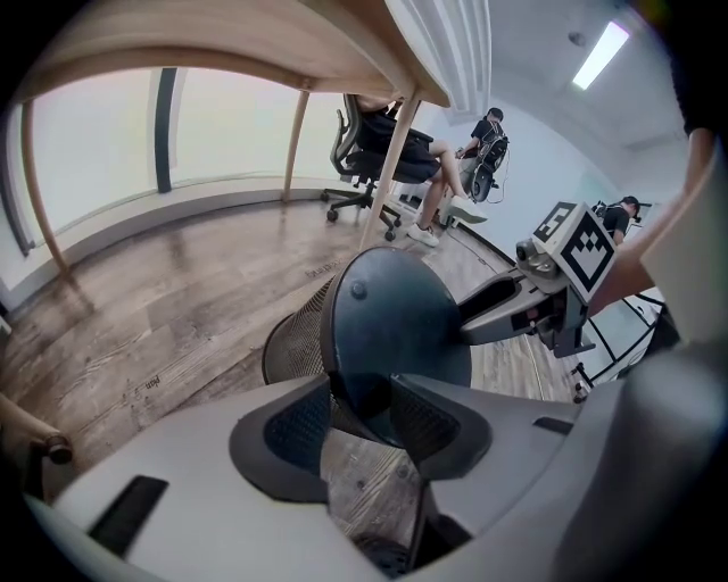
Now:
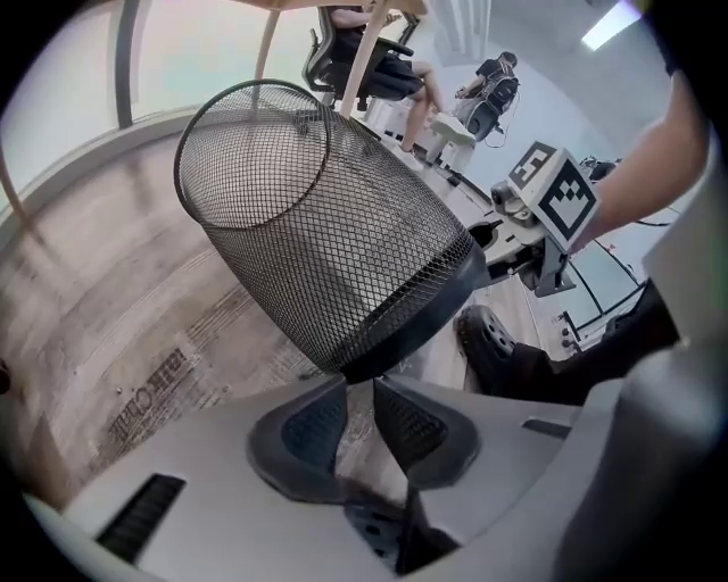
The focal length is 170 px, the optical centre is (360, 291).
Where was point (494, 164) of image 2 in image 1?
[503, 218]
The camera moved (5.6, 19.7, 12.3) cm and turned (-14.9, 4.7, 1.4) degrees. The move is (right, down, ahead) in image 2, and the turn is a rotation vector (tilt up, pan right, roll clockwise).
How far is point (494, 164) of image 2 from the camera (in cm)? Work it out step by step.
Same point in image 1: (503, 218)
Lens distortion: too large to triangulate
Depth ≈ 202.7 cm
